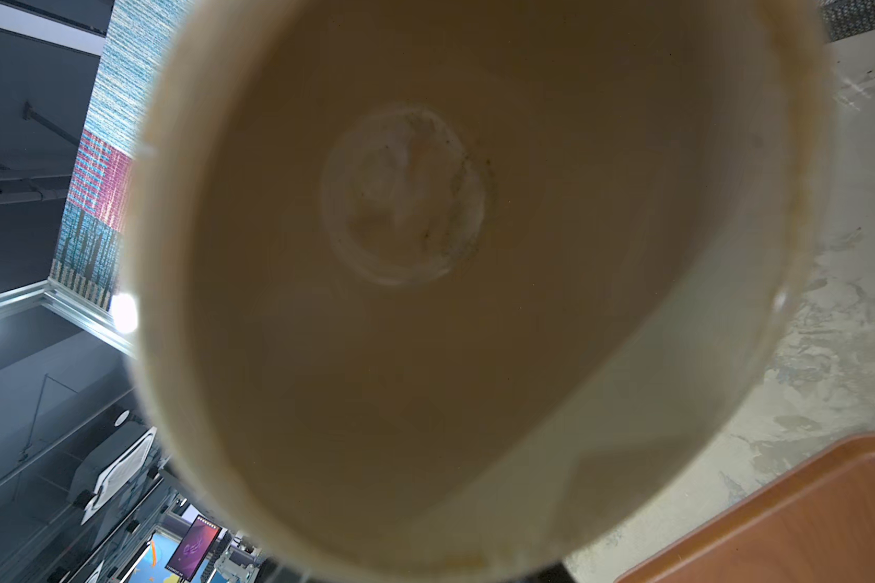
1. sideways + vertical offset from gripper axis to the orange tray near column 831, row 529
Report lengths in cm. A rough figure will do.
27 cm to the right, 15 cm down
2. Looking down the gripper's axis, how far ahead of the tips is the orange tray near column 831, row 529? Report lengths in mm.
70 mm
